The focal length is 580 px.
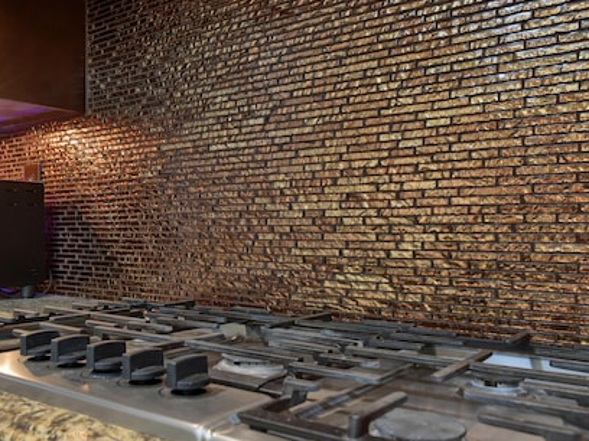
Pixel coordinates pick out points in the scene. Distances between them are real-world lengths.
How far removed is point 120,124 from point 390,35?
0.88 m

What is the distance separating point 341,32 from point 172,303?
0.74 m

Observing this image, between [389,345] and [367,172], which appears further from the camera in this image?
[367,172]

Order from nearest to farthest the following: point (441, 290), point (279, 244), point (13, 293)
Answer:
1. point (441, 290)
2. point (279, 244)
3. point (13, 293)

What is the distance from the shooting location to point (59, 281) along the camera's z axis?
188 centimetres

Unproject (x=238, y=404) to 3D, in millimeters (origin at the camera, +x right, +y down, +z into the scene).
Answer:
(-65, 213, 658)

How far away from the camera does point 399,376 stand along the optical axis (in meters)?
0.77

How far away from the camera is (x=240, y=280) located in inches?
56.1

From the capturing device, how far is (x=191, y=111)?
154 centimetres

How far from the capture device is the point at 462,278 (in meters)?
1.12

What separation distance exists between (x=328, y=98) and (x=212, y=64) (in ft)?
1.24

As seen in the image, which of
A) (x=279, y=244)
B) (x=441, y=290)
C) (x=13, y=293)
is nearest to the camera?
(x=441, y=290)

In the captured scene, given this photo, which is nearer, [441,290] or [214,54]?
[441,290]

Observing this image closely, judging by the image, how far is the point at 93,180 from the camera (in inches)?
69.8

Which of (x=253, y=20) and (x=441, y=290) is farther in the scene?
(x=253, y=20)

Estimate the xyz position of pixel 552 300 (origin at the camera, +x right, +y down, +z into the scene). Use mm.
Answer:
(448, 141, 1034)

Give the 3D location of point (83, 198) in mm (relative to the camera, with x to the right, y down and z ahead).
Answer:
(-678, -72, 1806)

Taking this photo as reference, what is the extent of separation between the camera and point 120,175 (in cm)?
170

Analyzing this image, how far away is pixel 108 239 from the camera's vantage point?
1.74 m

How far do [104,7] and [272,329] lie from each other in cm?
123

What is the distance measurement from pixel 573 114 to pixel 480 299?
36 centimetres

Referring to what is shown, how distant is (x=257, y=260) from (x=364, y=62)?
1.69 feet

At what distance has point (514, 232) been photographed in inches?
42.1
